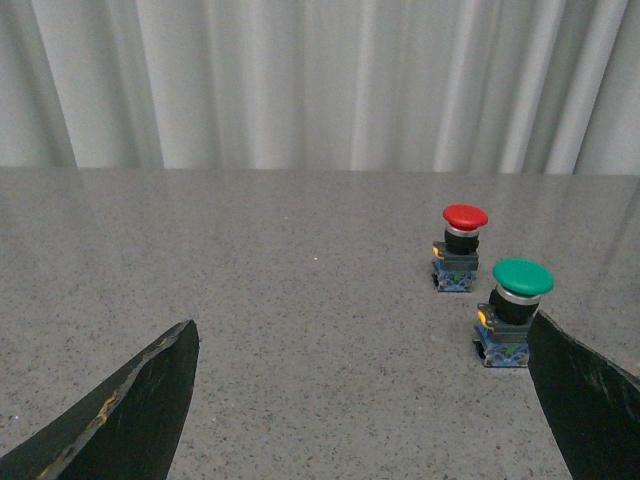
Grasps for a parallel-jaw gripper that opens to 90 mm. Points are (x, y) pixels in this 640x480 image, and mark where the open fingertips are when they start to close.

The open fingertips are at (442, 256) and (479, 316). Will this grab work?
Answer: No

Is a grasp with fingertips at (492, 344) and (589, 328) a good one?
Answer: No

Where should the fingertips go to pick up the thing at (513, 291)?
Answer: [[470, 294], [560, 322]]

